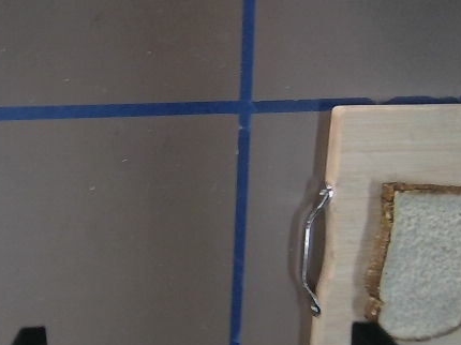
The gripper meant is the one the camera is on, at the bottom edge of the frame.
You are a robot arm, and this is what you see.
**Question:** The gripper needs to line up with the bread located at 439,229; what side-to-side move does that take (inches)?
**Answer:** right: 8.7

**Question:** How far away along the pointing direction is the bread located at 439,229 from the gripper fingertips (inches)? Number only.
**Answer:** 9.9

